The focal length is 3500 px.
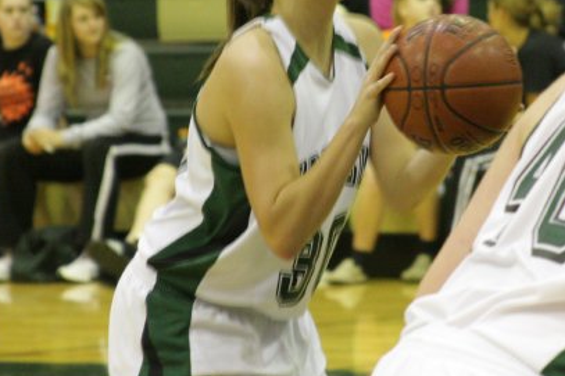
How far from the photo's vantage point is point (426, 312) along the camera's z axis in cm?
441

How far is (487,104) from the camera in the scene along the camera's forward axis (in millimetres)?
5937

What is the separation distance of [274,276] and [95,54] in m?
11.8

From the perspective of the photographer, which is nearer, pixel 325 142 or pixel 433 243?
pixel 325 142

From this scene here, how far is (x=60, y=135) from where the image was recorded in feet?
58.7

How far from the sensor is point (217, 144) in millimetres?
6165

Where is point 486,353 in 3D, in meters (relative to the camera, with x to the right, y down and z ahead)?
(0.24, 0.20, 4.16)

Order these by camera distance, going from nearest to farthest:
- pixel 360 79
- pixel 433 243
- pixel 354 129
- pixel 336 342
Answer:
pixel 354 129
pixel 360 79
pixel 336 342
pixel 433 243

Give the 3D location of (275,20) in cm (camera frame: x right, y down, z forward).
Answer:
(-1, -31, 639)

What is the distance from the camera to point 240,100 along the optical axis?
601cm

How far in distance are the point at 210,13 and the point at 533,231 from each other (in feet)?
53.7

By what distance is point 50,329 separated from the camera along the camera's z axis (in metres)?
14.7

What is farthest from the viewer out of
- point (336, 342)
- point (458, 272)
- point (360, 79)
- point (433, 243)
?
point (433, 243)

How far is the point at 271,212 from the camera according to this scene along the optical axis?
5.80m

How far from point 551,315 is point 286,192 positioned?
167 cm

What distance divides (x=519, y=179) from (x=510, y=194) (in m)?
0.02

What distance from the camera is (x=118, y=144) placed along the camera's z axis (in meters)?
17.6

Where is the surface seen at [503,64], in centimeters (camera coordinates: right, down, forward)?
(38, -21, 602)

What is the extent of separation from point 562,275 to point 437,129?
5.72 ft

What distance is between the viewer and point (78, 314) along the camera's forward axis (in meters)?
15.4

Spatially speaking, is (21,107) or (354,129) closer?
(354,129)

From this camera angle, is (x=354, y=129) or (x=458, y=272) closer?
(x=458, y=272)

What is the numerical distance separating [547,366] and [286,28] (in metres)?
2.37
